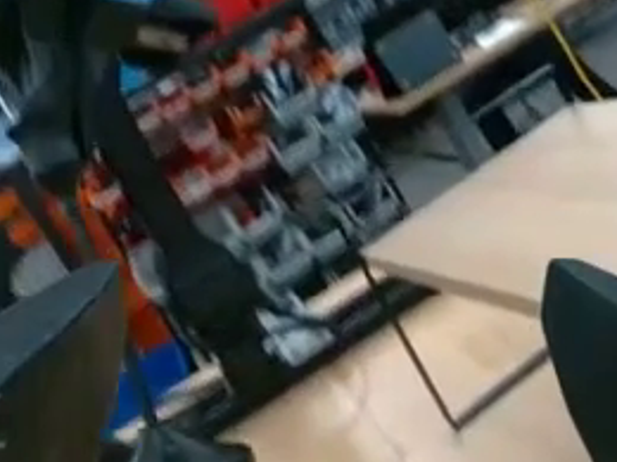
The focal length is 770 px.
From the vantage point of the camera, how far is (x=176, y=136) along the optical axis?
237.5cm

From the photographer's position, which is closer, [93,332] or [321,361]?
[93,332]

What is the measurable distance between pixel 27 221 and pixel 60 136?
8.884 ft

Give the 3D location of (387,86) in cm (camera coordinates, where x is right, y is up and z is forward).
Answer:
(24.4, 45.4, 238.5)

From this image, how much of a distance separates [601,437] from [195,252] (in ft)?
2.060

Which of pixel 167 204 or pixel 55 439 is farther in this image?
pixel 167 204

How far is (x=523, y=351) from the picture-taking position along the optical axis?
60.5cm

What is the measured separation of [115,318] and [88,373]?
0.036 feet

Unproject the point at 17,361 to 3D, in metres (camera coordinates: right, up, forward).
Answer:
(-0.028, -0.012, 0.073)

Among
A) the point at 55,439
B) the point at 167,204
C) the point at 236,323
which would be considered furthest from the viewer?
the point at 236,323

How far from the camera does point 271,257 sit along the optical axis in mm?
2413

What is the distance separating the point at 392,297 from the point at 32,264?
7.899 ft

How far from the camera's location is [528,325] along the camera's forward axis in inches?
25.04

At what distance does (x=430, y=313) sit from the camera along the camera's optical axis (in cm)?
75.4

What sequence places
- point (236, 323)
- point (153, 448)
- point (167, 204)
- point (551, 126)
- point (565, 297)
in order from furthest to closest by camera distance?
point (236, 323), point (167, 204), point (551, 126), point (153, 448), point (565, 297)

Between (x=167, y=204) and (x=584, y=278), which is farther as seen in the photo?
(x=167, y=204)

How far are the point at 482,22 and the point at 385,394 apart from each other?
7.507 ft

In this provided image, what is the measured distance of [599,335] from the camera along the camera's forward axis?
0.311 feet

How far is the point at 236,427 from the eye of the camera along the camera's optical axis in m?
0.756

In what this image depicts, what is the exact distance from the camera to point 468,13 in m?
2.796

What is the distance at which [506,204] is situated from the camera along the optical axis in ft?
1.510

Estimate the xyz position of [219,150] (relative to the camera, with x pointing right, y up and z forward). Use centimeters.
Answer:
(-28.5, 25.7, 240.4)

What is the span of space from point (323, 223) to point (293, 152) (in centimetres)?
26.9
